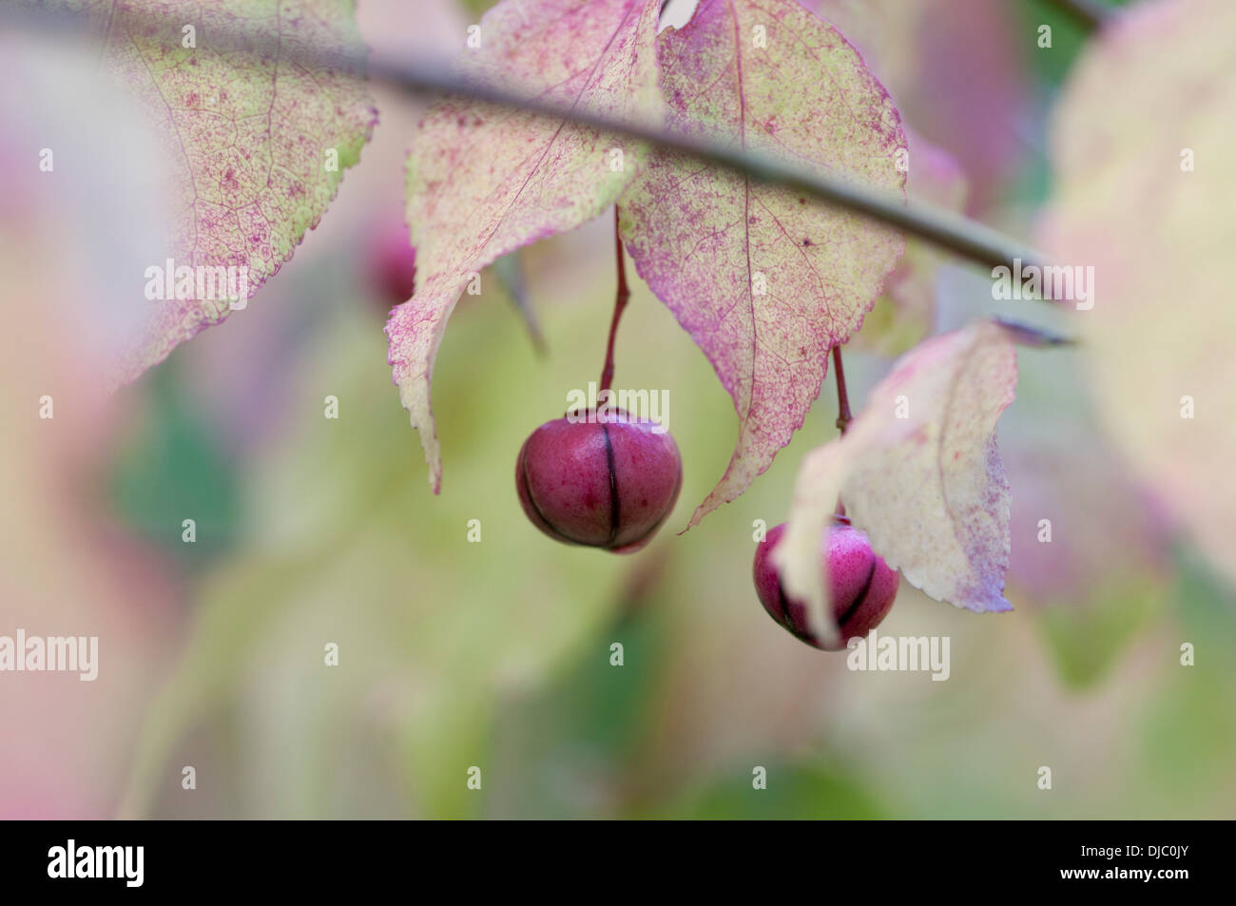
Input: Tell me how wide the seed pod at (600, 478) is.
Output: 0.012 meters
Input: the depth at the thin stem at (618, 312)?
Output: Somewhere near 0.132 meters.
